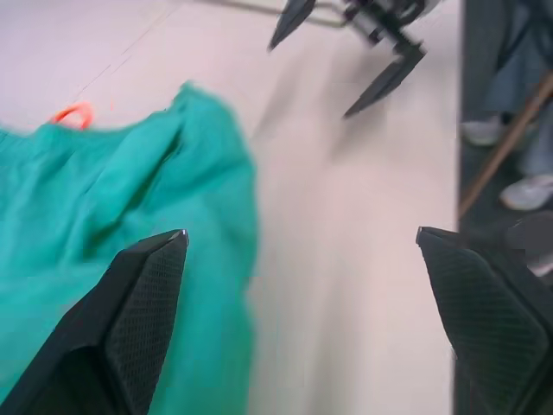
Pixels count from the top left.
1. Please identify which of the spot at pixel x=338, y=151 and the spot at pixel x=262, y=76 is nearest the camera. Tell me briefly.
It looks like the spot at pixel x=338, y=151 is nearer.
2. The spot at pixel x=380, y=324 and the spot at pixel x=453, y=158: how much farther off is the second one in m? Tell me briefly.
Something like 0.077 m.
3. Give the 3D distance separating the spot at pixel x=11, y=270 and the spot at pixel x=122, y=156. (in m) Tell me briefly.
They're about 0.099 m apart.
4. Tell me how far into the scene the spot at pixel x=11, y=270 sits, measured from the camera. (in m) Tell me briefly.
I'd say 0.207 m.
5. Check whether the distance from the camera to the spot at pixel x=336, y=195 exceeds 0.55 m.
No.
